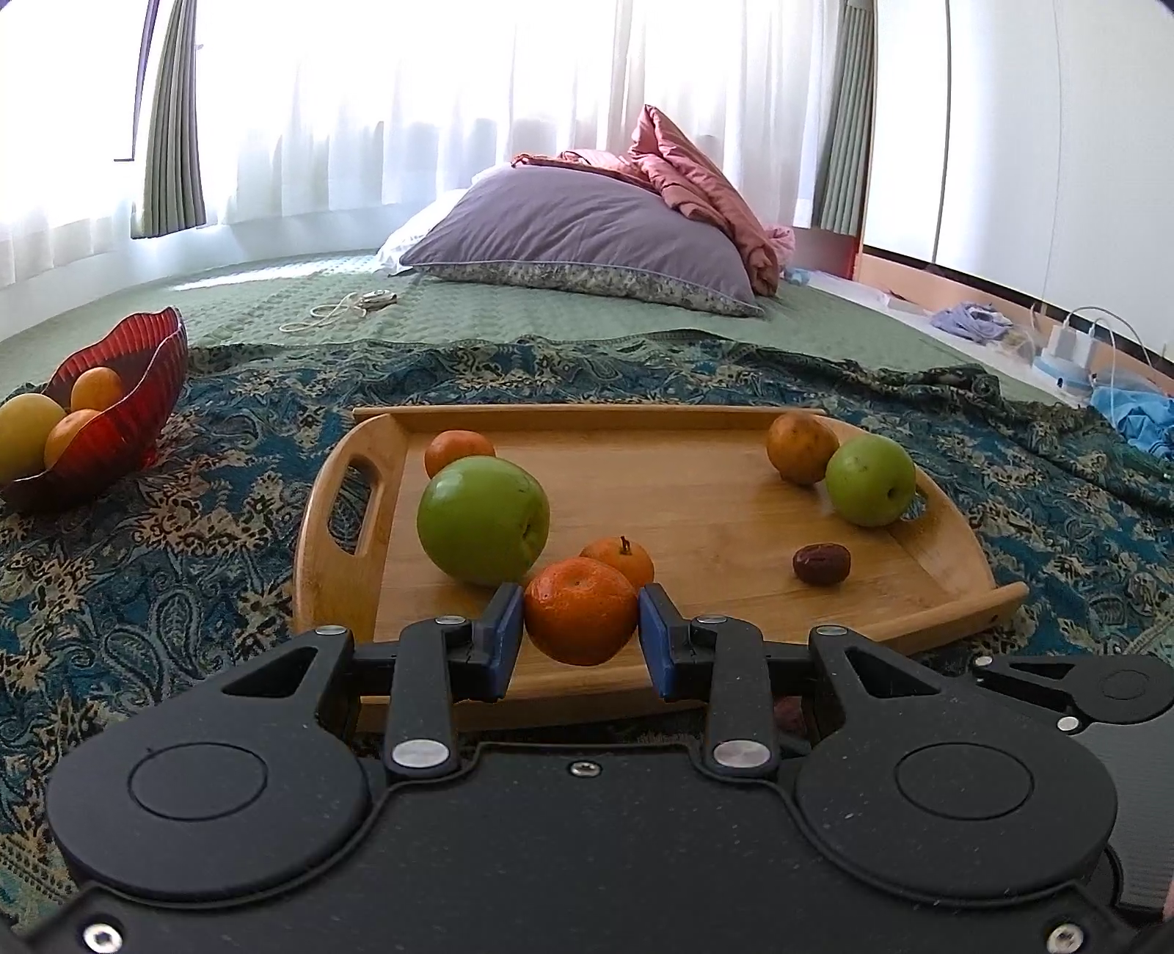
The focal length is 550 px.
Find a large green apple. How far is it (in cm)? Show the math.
Location: (483, 518)
Edge pixels: (418, 507), (548, 533)
Apparent size = sqrt((548 - 418)^2 + (533 - 507)^2) = 133 px
Actual size ≈ 5.6 cm
Depth = focal length * actual size / apparent size = 550 * 5.6 / 133 = 23.2 cm
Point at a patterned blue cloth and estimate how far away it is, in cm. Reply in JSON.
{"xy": [184, 529], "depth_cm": 25.9}
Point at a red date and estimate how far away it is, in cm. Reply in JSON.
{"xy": [820, 563], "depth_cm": 25.0}
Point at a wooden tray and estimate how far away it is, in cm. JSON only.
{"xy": [705, 485], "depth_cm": 33.8}
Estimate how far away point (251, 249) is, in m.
1.384
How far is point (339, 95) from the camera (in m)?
1.216
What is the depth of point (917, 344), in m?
0.839
